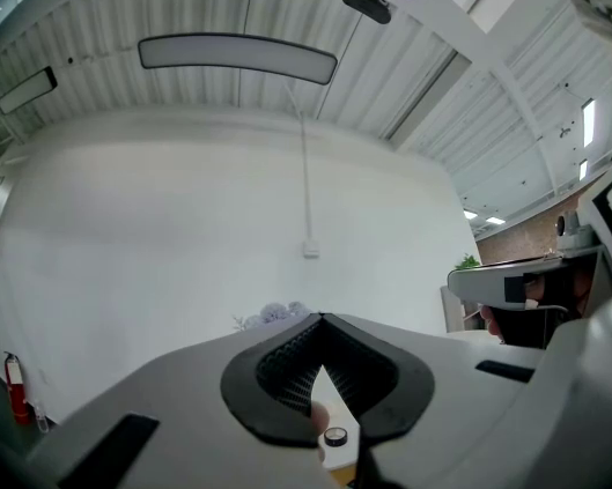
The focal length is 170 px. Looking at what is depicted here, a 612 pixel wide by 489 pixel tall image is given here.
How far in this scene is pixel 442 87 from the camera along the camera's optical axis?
856 millimetres

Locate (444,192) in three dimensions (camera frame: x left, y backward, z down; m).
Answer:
(-1.672, -1.668, -0.600)

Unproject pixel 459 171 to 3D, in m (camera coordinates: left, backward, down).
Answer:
(-2.472, -2.040, -1.130)

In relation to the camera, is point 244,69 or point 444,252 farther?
point 444,252

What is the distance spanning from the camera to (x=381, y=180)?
1.386 m

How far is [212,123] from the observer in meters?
1.137

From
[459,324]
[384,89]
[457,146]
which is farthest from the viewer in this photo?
[457,146]

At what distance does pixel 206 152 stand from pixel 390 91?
162.0 cm

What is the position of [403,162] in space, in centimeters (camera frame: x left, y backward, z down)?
(-105.9, -160.2, -89.0)

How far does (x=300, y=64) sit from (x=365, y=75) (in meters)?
0.685

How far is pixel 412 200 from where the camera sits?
4.659ft

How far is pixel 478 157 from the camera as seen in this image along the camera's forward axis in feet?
5.498

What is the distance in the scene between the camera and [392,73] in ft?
3.045

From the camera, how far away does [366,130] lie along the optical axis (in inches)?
61.00

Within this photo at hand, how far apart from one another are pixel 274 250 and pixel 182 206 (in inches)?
23.98

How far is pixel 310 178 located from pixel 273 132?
0.543 metres

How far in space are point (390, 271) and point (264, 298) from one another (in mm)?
826

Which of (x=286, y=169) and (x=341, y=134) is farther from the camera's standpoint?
(x=341, y=134)

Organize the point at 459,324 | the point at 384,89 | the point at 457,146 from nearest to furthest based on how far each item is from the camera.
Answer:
the point at 459,324 < the point at 384,89 < the point at 457,146

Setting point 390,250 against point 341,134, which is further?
point 341,134

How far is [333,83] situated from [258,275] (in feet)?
5.184

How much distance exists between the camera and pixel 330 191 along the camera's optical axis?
47.11 inches

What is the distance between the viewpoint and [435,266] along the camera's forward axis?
1243 mm
